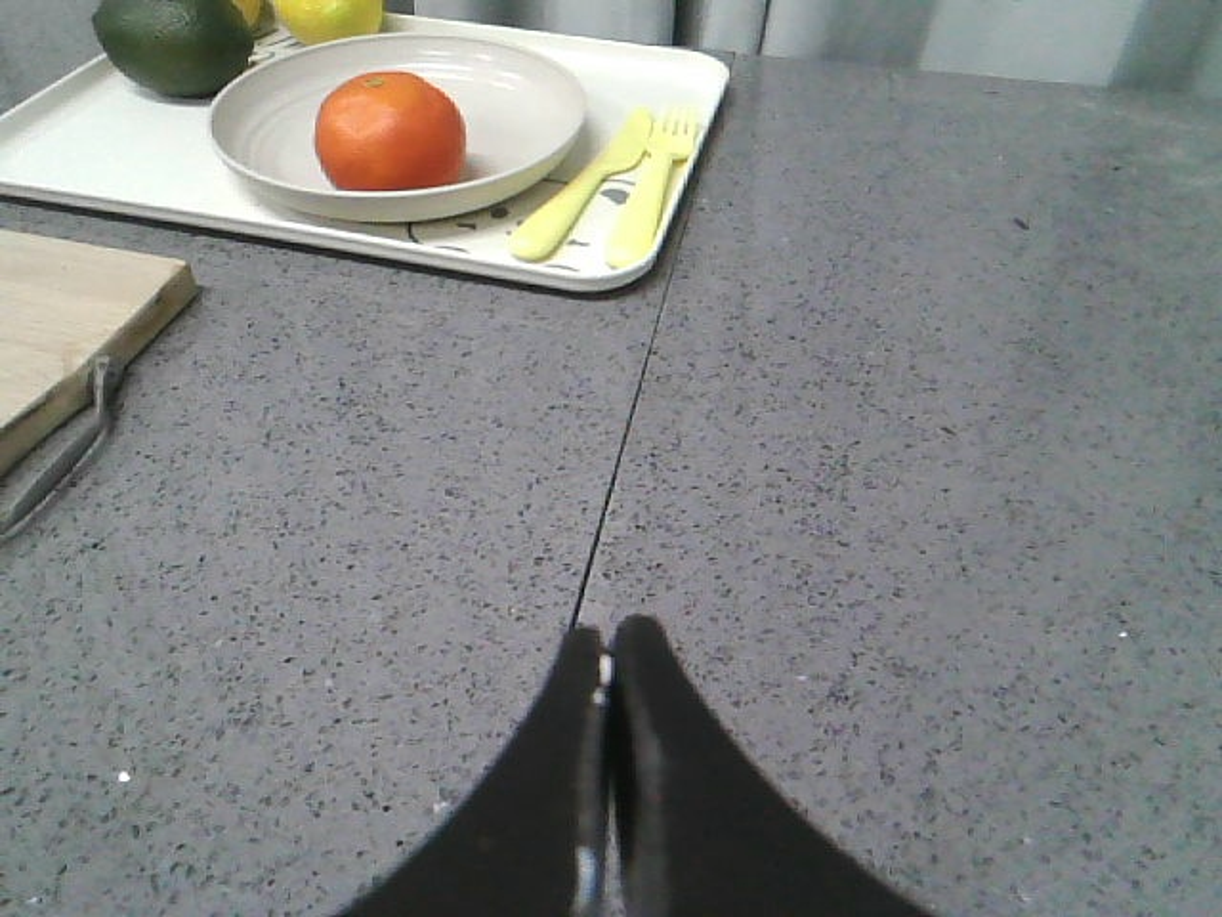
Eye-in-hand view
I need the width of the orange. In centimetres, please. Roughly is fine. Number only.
7
